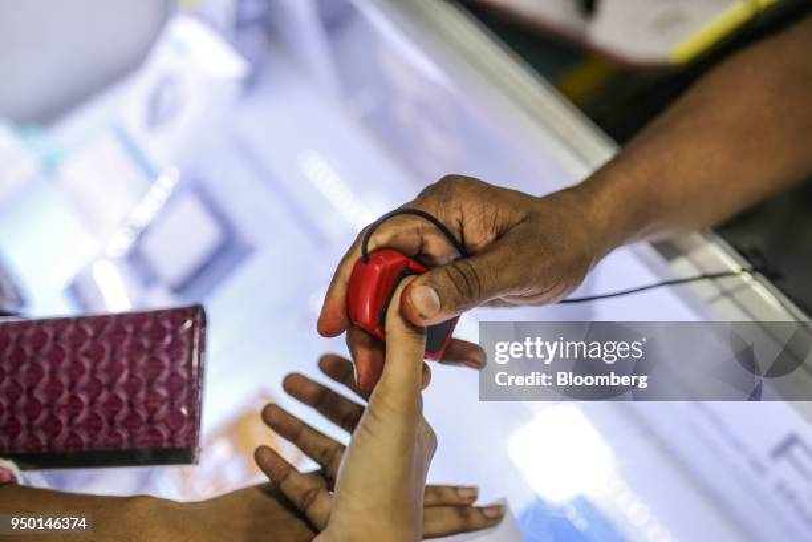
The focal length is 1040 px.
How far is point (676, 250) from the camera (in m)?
0.70
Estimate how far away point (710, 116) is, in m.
0.74
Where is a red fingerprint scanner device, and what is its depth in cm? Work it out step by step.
Location: (381, 292)
Edges: (356, 262), (442, 356)
Apparent size = sqrt((442 - 356)**2 + (356 - 262)**2) = 127 px
Physical size ~ 7.0 cm
Distance = focal length * physical size / apparent size = 1040 * 7.0 / 127 = 57.3 cm
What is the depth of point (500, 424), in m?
0.71
